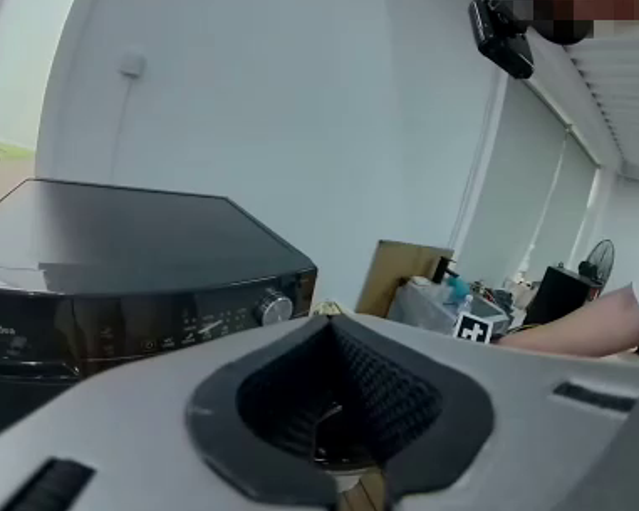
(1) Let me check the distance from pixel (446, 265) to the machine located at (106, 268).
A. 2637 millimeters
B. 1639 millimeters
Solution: B
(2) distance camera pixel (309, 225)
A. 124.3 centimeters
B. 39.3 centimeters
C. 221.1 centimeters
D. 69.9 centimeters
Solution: A
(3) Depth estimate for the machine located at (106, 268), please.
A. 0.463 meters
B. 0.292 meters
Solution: B
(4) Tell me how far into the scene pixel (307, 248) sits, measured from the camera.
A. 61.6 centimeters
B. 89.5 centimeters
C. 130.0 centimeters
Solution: C
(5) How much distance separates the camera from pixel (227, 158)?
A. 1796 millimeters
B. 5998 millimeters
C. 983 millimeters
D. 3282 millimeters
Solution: C
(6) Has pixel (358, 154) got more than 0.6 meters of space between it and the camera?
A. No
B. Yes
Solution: B
